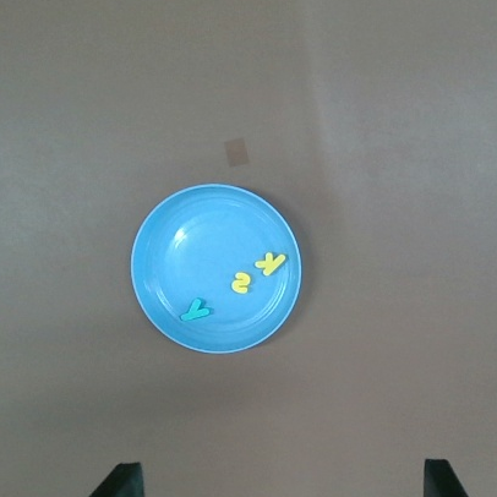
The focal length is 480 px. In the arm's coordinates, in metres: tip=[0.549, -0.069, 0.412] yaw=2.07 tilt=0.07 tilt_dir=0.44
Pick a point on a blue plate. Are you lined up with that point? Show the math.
Blue plate: pixel (183, 254)
Spot straight below the gripper: (309, 286)
Error right in the picture ~ -0.150 m
Error up in the picture ~ 0.043 m
Picture right, in the arm's axes = (cos(yaw), sin(yaw)) = (cos(2.07), sin(2.07)) = (-0.479, 0.878)
Picture up, in the arm's axes = (-sin(yaw), cos(yaw)) = (-0.878, -0.479)
Move = error right * picture right + error up * picture up = -0.150 * (-0.479, 0.878) + 0.043 * (-0.878, -0.479) = (0.034, -0.152) m
New position = tip + move = (0.549, -0.069) + (0.034, -0.152) = (0.583, -0.221) m
Distance to move = sqrt(0.034**2 + (-0.152)**2) = 0.156 m
Lined up (within 0.02 m)? 0.156 >= 0.02, so no
